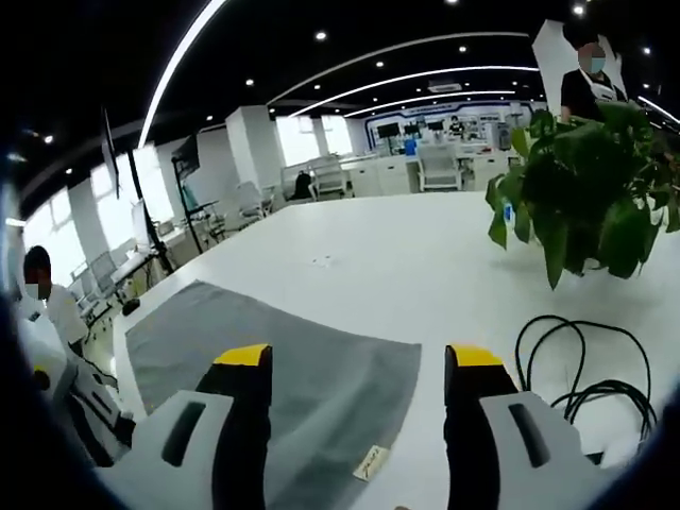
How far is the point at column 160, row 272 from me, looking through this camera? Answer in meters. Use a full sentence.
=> The distance from the camera to the point at column 160, row 272 is 1.772 meters.
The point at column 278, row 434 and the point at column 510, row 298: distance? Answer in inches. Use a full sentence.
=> The point at column 278, row 434 and the point at column 510, row 298 are 14.9 inches apart.
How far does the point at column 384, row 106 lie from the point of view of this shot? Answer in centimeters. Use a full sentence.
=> In this image, the depth of the point at column 384, row 106 is roughly 559.8 centimeters.
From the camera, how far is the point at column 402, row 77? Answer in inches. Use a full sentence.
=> The point at column 402, row 77 appears at a camera distance of 151.7 inches.
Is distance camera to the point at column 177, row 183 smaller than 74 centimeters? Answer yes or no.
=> No.
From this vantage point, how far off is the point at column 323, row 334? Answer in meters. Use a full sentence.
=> Measured from the camera, the point at column 323, row 334 is 0.329 meters away.
